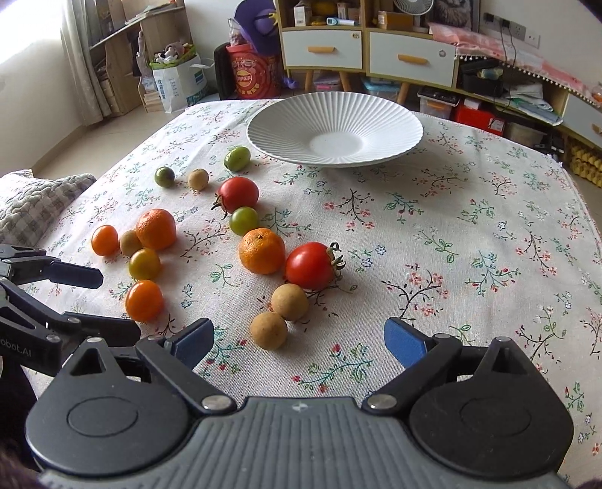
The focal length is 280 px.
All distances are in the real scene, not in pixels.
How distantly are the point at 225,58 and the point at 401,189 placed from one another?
4.532ft

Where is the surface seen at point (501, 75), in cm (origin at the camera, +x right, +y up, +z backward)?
(80.5, 71.3, -71.0)

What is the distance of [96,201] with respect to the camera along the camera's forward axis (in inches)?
13.36

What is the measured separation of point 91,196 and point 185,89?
4.466ft

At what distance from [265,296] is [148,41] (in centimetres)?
183.6

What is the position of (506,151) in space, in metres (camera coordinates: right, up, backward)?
(0.320, 0.160, -0.320)

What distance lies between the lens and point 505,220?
23.4 centimetres

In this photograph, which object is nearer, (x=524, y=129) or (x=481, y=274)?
(x=481, y=274)

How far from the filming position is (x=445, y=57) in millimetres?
783

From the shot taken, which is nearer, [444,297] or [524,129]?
[444,297]

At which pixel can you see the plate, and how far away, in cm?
(335, 128), 35.0 cm

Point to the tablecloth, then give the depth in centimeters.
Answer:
[470, 241], 22.3 centimeters

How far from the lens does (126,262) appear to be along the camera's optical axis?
0.827 feet

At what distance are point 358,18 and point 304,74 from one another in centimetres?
39.4

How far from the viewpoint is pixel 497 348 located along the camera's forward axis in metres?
0.072

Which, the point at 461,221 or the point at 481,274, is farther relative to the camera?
the point at 461,221

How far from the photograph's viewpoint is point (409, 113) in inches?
12.03

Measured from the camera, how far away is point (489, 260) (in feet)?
0.677

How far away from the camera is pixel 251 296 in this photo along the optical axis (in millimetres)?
212
